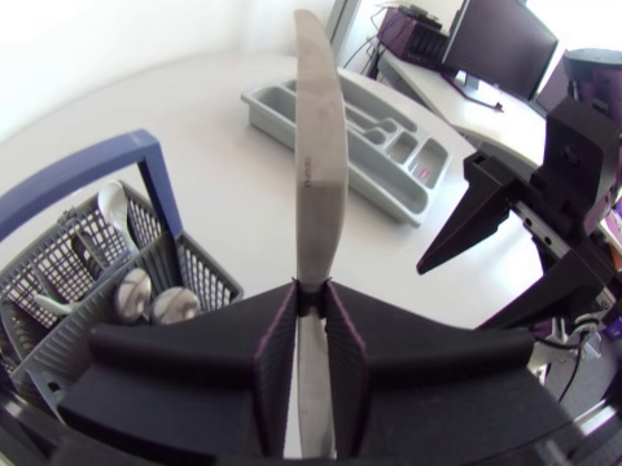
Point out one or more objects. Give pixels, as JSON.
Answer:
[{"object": "knife", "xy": [322, 154]}]

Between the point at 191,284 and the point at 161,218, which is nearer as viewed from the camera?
the point at 161,218

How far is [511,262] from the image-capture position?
0.47 m

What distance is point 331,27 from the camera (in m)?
0.71

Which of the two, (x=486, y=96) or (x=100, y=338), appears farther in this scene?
(x=486, y=96)

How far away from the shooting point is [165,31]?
1.675 feet

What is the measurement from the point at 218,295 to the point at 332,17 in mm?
837

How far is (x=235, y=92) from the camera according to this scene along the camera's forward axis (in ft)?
1.81

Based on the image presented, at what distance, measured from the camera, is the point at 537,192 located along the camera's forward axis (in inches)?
5.69

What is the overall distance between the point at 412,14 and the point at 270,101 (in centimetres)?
96.6

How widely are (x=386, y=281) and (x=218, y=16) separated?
2.510 feet

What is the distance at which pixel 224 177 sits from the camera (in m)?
0.40

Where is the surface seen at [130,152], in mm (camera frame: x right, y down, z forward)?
(-83, -36, 113)

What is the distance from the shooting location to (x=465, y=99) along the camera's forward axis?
1.02 m

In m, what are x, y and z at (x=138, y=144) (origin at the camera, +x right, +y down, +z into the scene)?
(-0.083, -0.041, 0.118)

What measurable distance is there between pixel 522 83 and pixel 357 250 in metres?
1.37

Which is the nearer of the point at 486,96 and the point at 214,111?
the point at 214,111

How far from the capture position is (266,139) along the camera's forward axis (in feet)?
1.57
